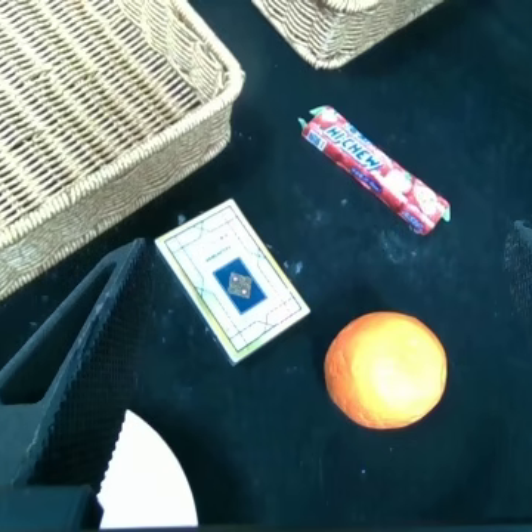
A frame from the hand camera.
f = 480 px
* **width of the candy roll in scene:** 1.2 inches
* **camera depth of the card box:** 12.3 inches
* **length estimate for the candy roll:** 4.9 inches
* **distance from camera to the candy roll:** 14.3 inches
